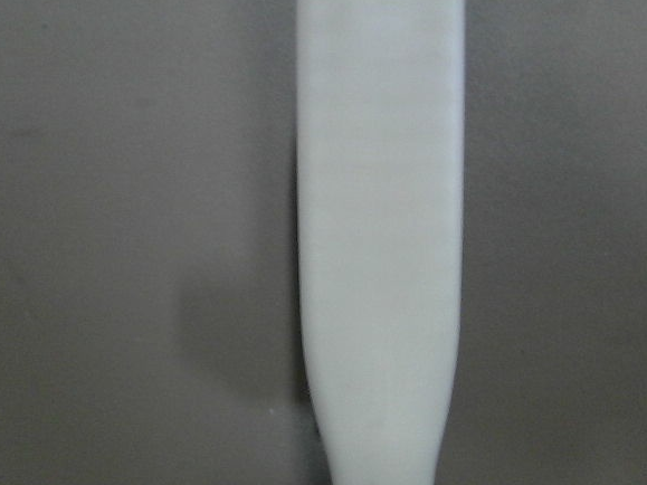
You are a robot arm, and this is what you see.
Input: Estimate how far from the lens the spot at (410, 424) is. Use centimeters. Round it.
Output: 13 centimeters
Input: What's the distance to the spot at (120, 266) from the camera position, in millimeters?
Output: 202 millimeters
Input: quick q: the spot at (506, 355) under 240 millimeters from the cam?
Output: yes
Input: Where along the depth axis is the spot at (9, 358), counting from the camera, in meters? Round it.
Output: 0.21 meters
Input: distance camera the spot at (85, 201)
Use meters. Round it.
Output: 0.20 meters
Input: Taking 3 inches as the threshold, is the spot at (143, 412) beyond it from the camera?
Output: yes
